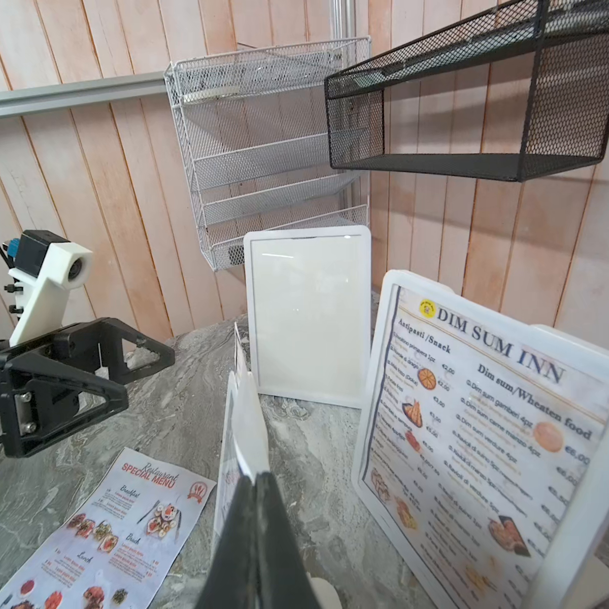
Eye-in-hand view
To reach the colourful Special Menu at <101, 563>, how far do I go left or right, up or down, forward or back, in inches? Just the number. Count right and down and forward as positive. -6.1, +10.7, +4.9
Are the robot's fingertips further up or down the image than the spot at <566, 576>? up
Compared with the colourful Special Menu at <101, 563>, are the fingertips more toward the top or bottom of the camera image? top
